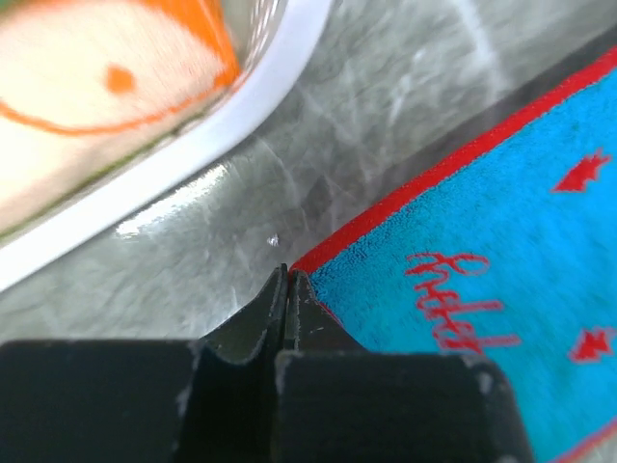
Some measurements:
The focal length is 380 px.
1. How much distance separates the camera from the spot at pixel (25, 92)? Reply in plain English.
Its depth is about 5 inches.
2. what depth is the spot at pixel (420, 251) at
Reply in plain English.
It's 8 inches away.
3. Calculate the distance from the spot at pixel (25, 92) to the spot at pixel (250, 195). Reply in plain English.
I'd say 4 inches.
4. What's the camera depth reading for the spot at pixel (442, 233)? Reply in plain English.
Somewhere near 8 inches.
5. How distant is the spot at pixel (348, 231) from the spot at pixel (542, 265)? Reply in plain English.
My estimate is 5 inches.
